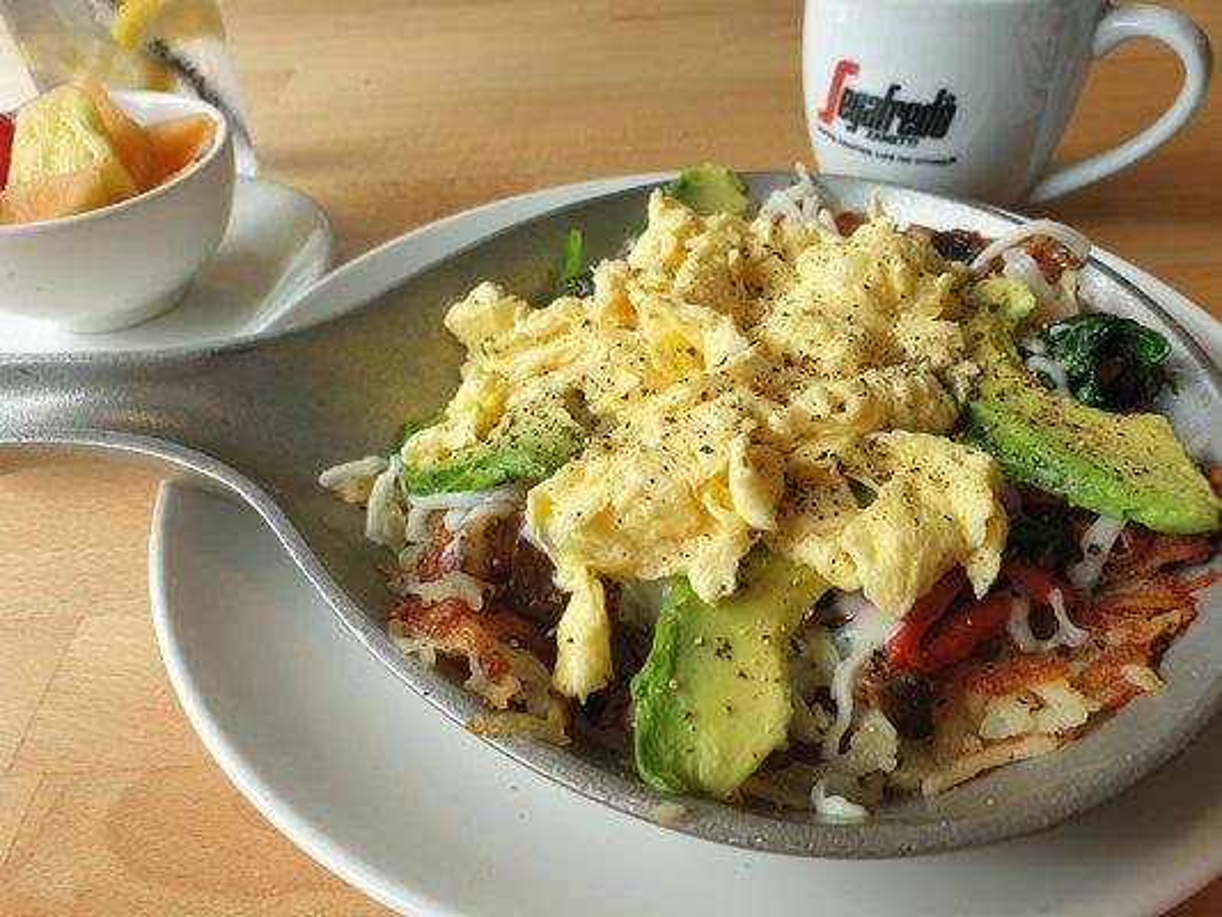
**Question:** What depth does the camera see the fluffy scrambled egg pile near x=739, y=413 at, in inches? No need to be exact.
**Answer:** 14 inches

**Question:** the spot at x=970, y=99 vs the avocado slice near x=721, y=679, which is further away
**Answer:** The spot at x=970, y=99

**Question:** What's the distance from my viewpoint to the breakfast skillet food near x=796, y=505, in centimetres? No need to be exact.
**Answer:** 34 centimetres

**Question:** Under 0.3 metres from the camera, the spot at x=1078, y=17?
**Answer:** No

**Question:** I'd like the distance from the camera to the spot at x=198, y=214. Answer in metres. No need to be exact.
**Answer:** 0.46 metres

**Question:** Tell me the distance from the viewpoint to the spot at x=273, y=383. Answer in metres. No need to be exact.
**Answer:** 0.38 metres

